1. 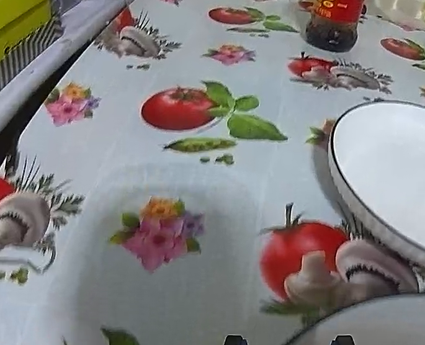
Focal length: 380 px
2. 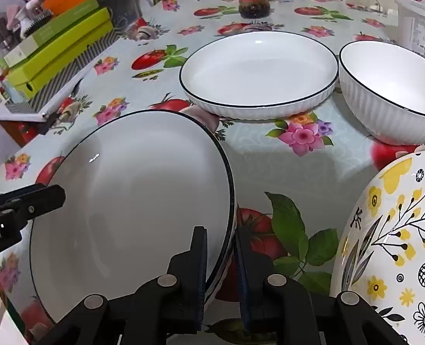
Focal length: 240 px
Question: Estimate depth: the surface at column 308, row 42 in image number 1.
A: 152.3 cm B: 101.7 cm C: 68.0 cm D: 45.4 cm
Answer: D: 45.4 cm

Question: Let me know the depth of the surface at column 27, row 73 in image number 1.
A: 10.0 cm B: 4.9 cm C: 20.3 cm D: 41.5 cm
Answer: D: 41.5 cm

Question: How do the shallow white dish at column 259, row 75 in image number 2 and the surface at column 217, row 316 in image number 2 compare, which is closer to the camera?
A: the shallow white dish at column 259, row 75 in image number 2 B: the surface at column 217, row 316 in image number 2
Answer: B: the surface at column 217, row 316 in image number 2

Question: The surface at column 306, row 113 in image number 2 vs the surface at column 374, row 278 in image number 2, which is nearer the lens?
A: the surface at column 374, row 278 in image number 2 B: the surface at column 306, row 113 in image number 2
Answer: A: the surface at column 374, row 278 in image number 2

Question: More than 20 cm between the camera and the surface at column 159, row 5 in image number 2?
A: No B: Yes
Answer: B: Yes

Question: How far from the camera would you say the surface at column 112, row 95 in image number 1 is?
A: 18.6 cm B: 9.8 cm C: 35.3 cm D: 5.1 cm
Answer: C: 35.3 cm

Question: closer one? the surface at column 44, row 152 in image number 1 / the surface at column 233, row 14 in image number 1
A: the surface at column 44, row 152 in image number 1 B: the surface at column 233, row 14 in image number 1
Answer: A: the surface at column 44, row 152 in image number 1

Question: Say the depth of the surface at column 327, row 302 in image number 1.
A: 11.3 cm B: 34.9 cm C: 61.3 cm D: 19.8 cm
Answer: D: 19.8 cm

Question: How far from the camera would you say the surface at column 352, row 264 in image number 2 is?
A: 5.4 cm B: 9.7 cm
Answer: B: 9.7 cm

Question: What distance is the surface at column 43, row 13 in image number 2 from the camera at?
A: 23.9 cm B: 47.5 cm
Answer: B: 47.5 cm

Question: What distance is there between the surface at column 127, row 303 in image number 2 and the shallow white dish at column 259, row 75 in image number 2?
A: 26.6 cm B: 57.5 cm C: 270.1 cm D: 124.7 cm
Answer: A: 26.6 cm

